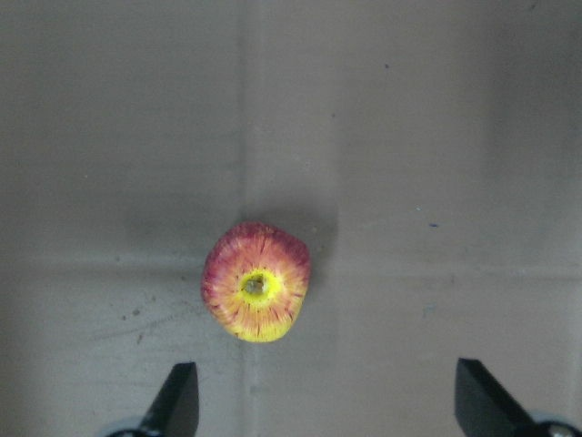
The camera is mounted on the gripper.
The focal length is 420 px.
Estimate the true distance between the spot at (34,358) and the spot at (484,176). Report lengths in inches. Answer in a sentence.
Going straight from the spot at (34,358) to the spot at (484,176) covers 13.6 inches.
Would you say the spot at (199,266) sits under 6 inches away from the camera?
nope
Any idea how far the spot at (254,214) is from the spot at (97,296) in inches? Answer in a sentence.
The spot at (254,214) and the spot at (97,296) sit about 4.9 inches from each other.
Where along the depth axis is the spot at (34,358), counting from the camera in inches? Answer in a sentence.
Measured from the camera, the spot at (34,358) is 11.8 inches away.
